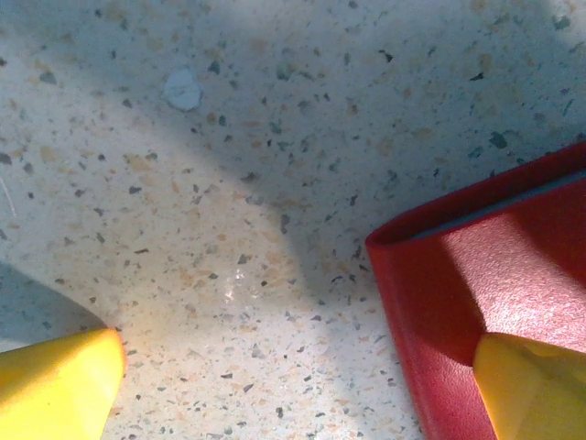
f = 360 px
At what distance from the camera does the spot at 437,180 appear?
(a) 8.6 centimeters
(b) 14.7 centimeters
(c) 25.0 centimeters
(a)
The spot at 437,180 and the spot at 269,319: distance?
(a) 5.6 centimeters
(b) 8.9 centimeters
(a)
closer to camera: the spot at 265,138 or the spot at 402,376?
(a) the spot at 265,138
(b) the spot at 402,376
(a)
Which object, the spot at 369,43 or the spot at 269,319, has more distance to the camera?
(a) the spot at 269,319
(b) the spot at 369,43
(a)
Report the depth value at the spot at 200,201.
(a) 5.4 centimeters
(b) 8.2 centimeters
(b)
Report the depth value at the spot at 543,253.
(a) 19.2 centimeters
(b) 41.0 centimeters
(c) 9.0 centimeters
(d) 4.2 centimeters
(c)
How far does the spot at 543,253 sit from the spot at 369,43?
(a) 10.5 centimeters
(b) 6.8 centimeters
(b)
In three-dimensional space, how far apart are the spot at 200,201 and the spot at 402,376?
(a) 12.0 centimeters
(b) 8.0 centimeters
(b)
